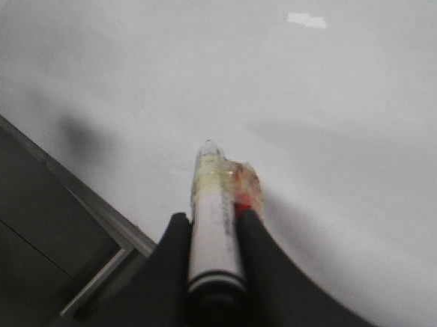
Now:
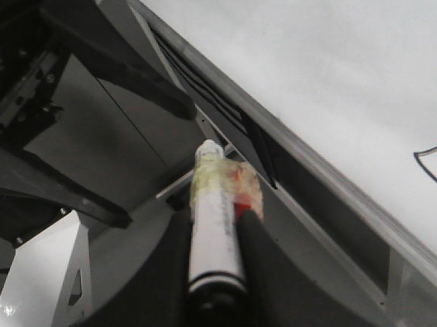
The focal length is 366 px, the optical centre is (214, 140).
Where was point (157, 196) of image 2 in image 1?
[61, 313]
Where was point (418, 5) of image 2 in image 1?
[212, 121]
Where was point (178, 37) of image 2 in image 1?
[38, 151]
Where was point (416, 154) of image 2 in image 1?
hidden
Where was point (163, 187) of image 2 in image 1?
[67, 301]
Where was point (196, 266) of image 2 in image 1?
moved
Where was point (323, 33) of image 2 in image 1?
[153, 145]
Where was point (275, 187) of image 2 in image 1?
hidden
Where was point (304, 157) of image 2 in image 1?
hidden
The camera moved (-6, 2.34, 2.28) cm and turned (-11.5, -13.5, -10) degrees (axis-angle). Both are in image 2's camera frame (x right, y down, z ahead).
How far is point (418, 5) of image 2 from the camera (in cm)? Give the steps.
In image 1: (212, 121)
Lens distortion: small
With the camera's turn undone = (212, 121) rotated by (11.5, 13.5, 10) degrees = (311, 52)
Disparity in x = 311 - 418 = -107 px
Pixels from centre = 311 - 214 = 97 px
Depth = (focal length * move right - pixels from centre * move ahead) / disparity = (366 * (-6) - 97 * 2.28) / (-107) = (-2196 - 221.16) / (-107) = -2417.16 / (-107) = 22.6 cm
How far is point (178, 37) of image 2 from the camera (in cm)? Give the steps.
In image 1: (38, 151)
Lens distortion: small
With the camera's turn undone = (38, 151) rotated by (11.5, 13.5, 10) degrees = (139, 57)
Disparity in x = 139 - 178 = -39 px
Pixels from centre = 139 - 214 = -75 px
Depth = (focal length * move right - pixels from centre * move ahead) / disparity = (366 * (-6) - (-75) * 2.28) / (-39) = (-2196 - (-171)) / (-39) = -2025 / (-39) = 51.9 cm
